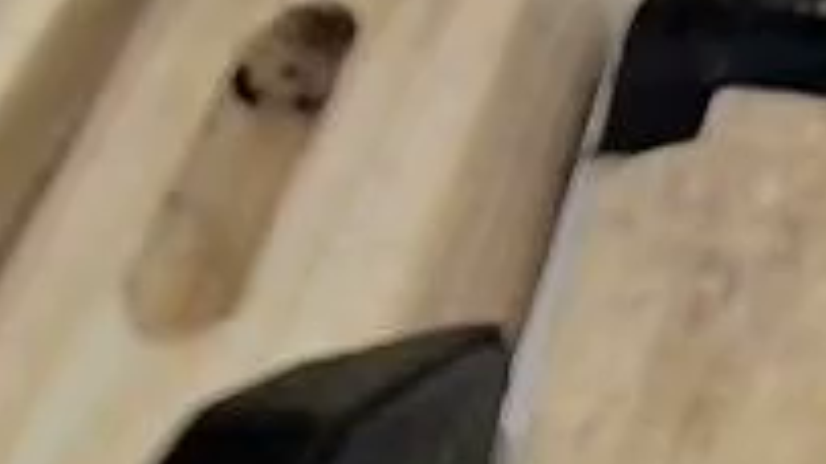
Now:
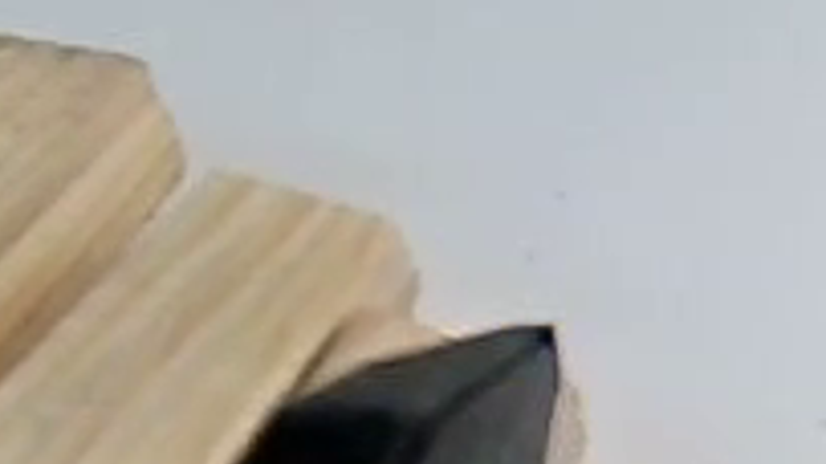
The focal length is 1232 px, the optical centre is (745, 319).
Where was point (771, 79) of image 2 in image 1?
out of view
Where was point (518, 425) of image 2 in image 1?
on the gripper
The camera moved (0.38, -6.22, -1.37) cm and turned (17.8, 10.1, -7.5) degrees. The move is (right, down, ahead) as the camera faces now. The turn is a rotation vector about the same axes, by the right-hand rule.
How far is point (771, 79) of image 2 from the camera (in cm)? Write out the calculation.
Match in image 1: out of view, so can't triangulate
Estimated depth: about 27.4 cm
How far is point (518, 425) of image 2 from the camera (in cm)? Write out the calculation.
Match in image 1: it moves with the camera, so can't triangulate
Estimated depth: about 9.2 cm
